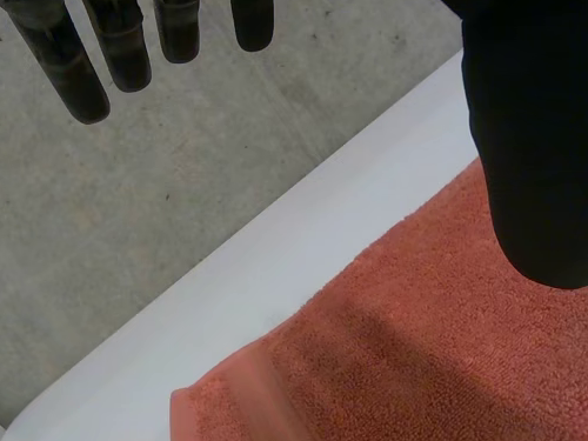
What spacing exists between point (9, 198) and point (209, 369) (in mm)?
389

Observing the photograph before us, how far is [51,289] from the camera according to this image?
1.937 ft

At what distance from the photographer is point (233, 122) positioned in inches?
25.37

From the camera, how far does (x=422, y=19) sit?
723 mm

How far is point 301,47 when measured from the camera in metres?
0.664

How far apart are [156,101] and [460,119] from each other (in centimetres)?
37.8

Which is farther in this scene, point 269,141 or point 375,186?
point 269,141

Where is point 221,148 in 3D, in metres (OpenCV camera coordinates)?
(-0.102, -0.100, 0.643)

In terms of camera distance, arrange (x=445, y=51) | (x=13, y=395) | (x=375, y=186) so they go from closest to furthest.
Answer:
(x=375, y=186)
(x=13, y=395)
(x=445, y=51)

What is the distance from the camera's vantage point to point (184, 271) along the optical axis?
643mm

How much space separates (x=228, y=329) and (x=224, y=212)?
28.3cm

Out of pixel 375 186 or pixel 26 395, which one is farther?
pixel 26 395

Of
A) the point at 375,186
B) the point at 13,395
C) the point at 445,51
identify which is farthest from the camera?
the point at 445,51

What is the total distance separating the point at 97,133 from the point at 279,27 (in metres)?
0.290

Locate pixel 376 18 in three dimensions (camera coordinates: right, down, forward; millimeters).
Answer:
(123, -303, 697)

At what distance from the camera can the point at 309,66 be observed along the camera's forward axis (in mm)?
671

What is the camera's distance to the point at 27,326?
0.586 metres

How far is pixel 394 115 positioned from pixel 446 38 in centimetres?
19.4

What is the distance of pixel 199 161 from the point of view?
63.5cm

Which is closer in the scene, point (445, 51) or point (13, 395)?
point (13, 395)

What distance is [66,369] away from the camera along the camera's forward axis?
605 mm

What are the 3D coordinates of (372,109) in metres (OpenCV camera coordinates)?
(0.118, -0.168, 0.712)

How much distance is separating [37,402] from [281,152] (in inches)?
18.56
